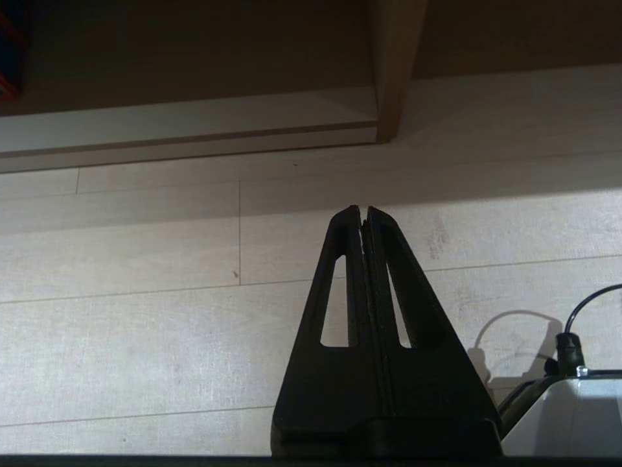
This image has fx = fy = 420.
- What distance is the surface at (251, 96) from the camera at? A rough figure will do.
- 74cm.
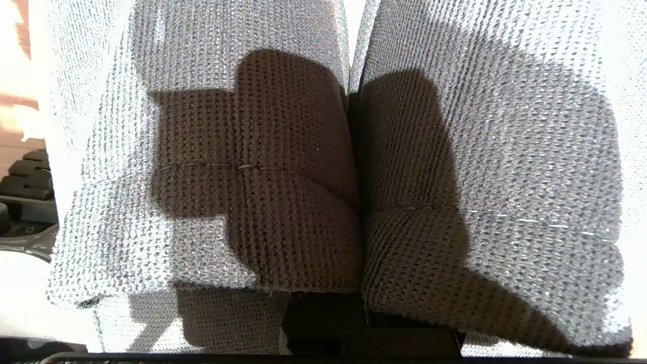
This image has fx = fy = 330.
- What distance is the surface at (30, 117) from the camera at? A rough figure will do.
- 44cm.
